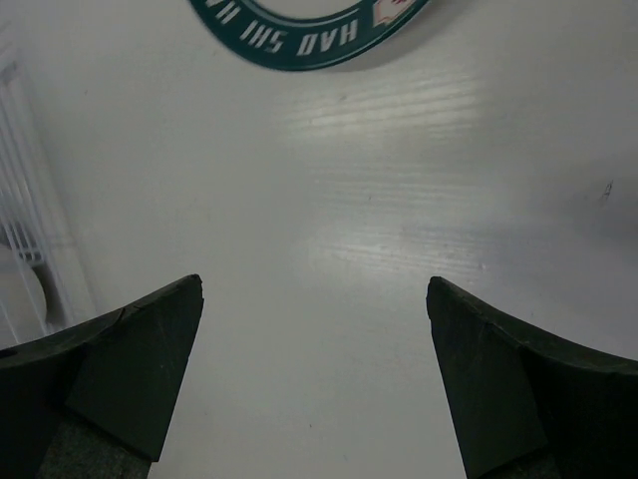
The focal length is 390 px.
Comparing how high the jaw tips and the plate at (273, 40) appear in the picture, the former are lower.
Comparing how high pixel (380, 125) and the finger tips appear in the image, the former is higher.
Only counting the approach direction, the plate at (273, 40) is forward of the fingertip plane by 132 mm.
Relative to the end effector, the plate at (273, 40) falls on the left.
